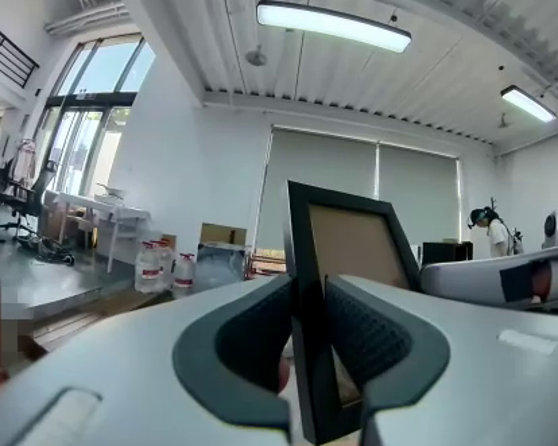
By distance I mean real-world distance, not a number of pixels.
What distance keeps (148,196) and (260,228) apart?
1592 millimetres

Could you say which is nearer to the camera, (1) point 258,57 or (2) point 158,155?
(1) point 258,57

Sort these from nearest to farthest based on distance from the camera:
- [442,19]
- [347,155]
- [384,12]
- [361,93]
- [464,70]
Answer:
[442,19]
[384,12]
[464,70]
[361,93]
[347,155]

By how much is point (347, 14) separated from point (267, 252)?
2.641 meters

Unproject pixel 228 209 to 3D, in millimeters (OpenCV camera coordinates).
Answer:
(-655, -163, 2626)

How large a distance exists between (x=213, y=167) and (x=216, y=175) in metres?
0.119

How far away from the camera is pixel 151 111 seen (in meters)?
2.555

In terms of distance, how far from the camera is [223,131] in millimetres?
2613

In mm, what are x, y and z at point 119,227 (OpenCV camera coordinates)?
(-1797, 118, 2053)

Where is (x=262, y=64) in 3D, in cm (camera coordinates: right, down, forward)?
(-18.1, -134.1, 140.4)

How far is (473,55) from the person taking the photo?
3.158 ft

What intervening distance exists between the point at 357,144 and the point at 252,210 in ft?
6.090

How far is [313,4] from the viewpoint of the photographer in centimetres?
99.9

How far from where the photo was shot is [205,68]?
1.977 metres

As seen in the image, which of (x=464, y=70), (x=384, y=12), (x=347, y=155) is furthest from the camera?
(x=347, y=155)

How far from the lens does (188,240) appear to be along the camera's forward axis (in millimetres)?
2603

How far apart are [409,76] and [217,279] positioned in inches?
117.95

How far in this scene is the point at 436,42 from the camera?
3.313 feet

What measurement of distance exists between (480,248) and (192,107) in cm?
528.3

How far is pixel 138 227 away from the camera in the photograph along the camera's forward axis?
2.350 m

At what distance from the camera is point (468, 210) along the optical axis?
2637 mm

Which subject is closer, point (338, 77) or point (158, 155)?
point (338, 77)

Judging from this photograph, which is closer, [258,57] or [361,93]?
[258,57]
